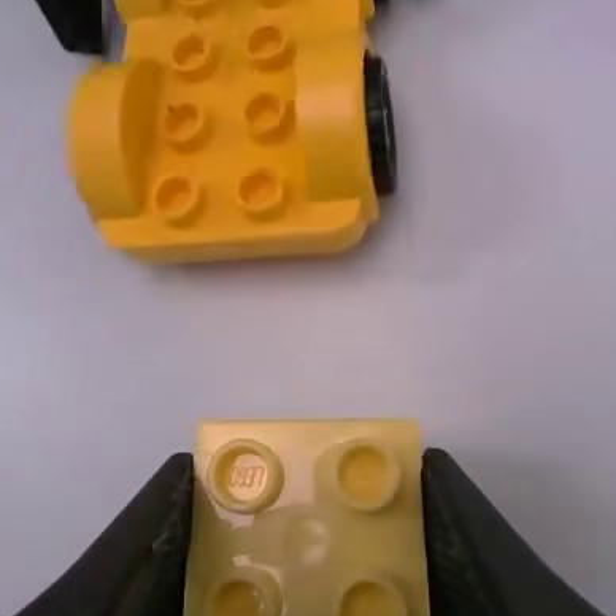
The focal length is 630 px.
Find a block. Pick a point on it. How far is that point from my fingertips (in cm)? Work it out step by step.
Where the fingertips would meet: pixel (311, 488), depth ≈ 9.5 cm
Block: pixel (305, 535), depth ≈ 8.1 cm
Ahead = object depth - fingertip depth = 8.1 - 9.5 = -1.4 cm
Right of the fingertips ≈ -0.1 cm
Down from the fingertips ≈ 0.1 cm
Distance = √(ahead² + right² + down²) = √((-1.4)² + (-0.1)² + 0.1²) = 1.4 cm
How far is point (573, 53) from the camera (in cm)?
13.2
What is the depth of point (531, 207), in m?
0.122
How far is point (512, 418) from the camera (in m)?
0.109
